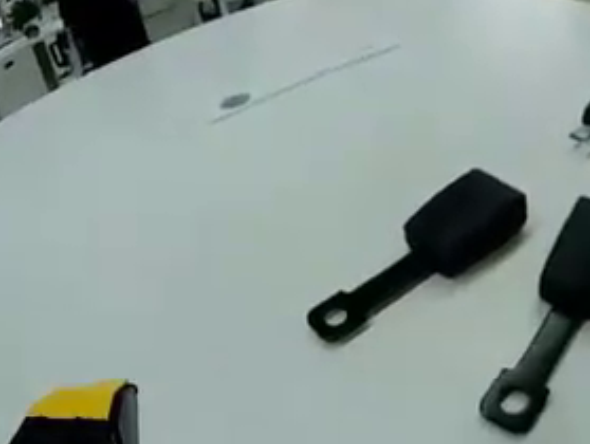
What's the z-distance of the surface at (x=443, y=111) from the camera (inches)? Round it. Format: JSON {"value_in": 16}
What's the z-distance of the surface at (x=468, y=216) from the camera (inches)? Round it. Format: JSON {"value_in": 10}
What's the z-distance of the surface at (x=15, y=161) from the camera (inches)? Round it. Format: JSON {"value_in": 23}
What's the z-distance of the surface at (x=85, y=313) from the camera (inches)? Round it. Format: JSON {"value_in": 12}
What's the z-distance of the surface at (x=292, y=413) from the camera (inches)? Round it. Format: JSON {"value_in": 9}
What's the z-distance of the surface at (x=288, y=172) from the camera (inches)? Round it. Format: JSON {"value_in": 15}
